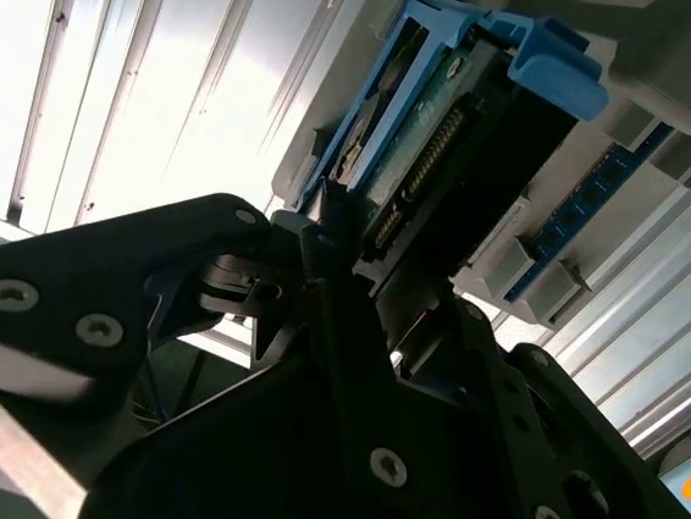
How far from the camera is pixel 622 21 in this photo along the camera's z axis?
0.14 meters

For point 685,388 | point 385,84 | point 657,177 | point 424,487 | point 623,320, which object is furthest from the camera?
point 685,388

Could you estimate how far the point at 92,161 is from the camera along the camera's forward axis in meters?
0.29

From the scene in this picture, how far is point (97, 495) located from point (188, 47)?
0.814ft

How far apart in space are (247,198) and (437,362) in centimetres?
20.8

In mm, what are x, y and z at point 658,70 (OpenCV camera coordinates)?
(79, -47, 121)

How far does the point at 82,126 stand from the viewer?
27.6 cm

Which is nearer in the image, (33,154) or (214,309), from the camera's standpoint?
(214,309)

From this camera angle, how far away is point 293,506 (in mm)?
62

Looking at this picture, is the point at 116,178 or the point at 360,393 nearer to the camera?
the point at 360,393

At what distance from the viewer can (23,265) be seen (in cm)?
7.1

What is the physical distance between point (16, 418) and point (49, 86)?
26.4 centimetres

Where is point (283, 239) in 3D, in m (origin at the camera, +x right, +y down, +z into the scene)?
(-0.015, -0.005, 0.115)

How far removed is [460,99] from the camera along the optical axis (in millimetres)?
103

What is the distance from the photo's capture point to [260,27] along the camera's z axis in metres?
0.25

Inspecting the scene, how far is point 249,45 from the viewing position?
252 mm

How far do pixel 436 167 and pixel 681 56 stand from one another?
7.1cm

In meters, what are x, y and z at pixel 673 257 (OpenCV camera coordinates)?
(0.212, -0.002, 0.313)

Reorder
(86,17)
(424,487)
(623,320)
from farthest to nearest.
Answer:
(623,320)
(86,17)
(424,487)

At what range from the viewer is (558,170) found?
0.28 m

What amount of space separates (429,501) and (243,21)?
24.5 centimetres

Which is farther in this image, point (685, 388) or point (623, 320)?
point (685, 388)
